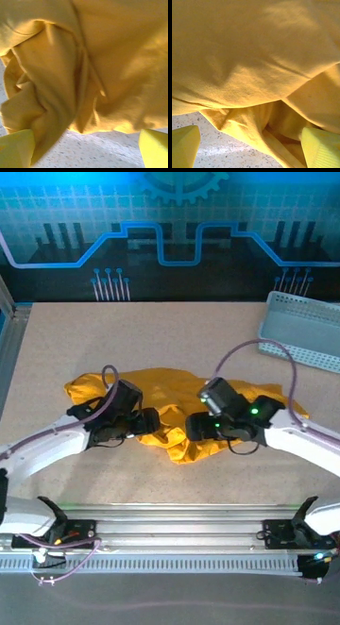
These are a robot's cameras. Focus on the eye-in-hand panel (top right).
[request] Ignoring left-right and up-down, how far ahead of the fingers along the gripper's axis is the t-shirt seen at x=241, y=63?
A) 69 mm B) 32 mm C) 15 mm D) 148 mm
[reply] B)
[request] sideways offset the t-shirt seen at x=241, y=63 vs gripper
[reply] left: 7 mm
